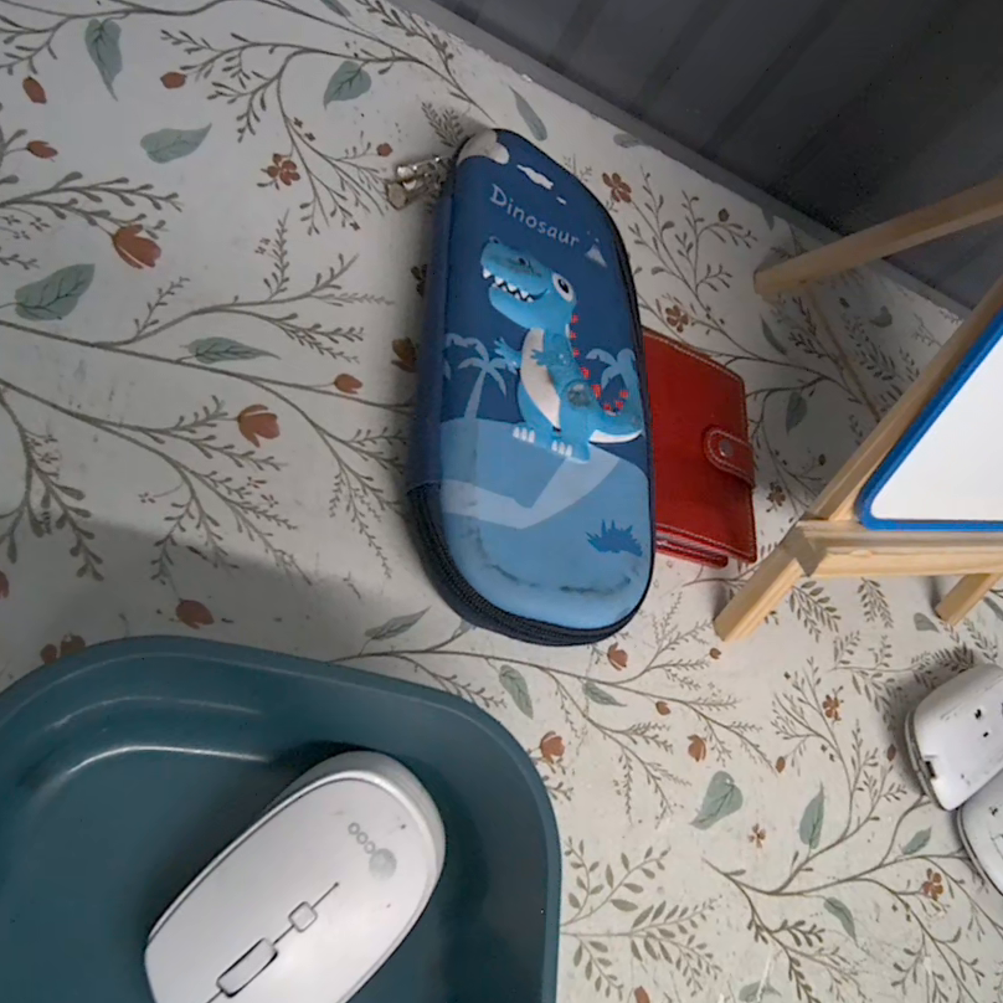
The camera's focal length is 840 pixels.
Distance of the blue dinosaur pencil case seen at (x=530, y=432) relative to the white mouse seen at (x=298, y=913)? A rough figure will do.
Answer:
approximately 19 cm
Length of the blue dinosaur pencil case? A rough figure will do.
Answer:
approximately 22 cm
Work out how far the white mouse seen at (x=298, y=913) is from the camera's viewpoint. A rough figure will do.
Answer:
approximately 25 cm
